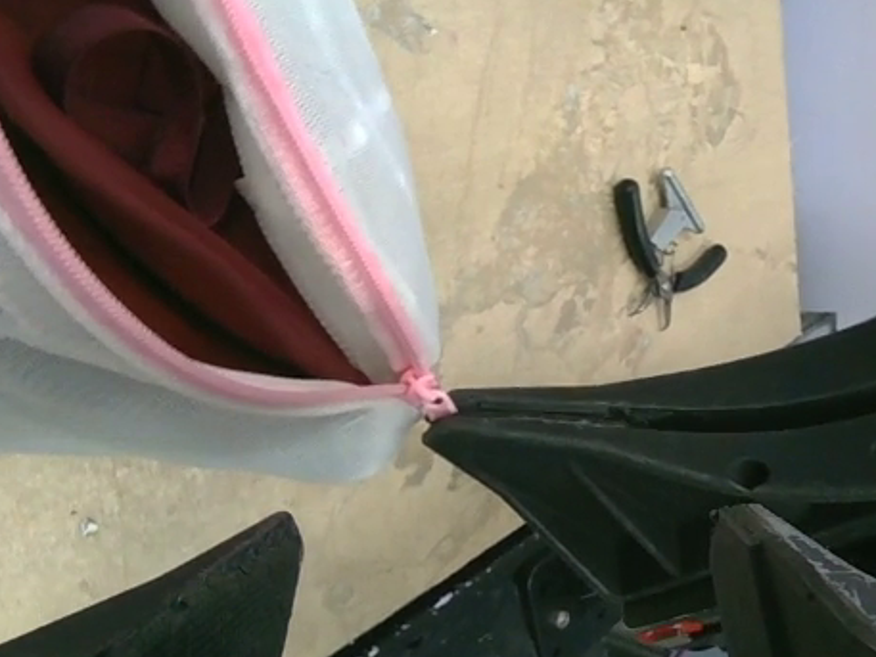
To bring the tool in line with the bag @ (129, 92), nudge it left.
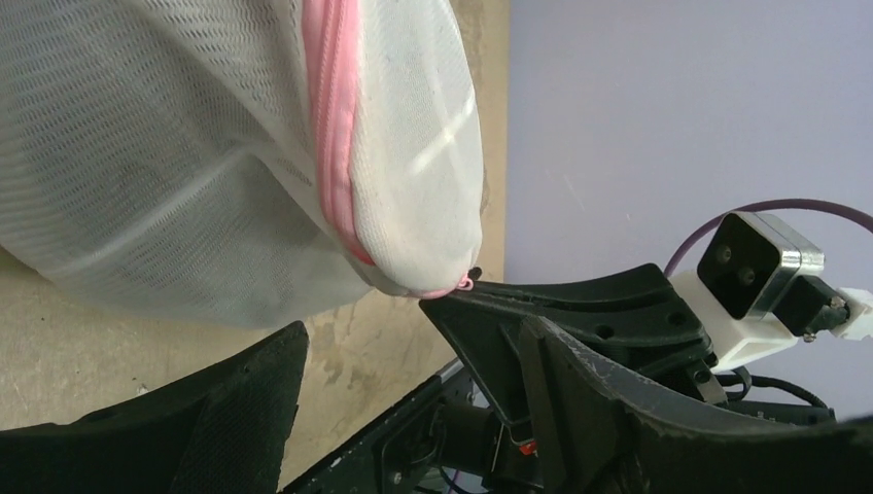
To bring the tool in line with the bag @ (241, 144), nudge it left.
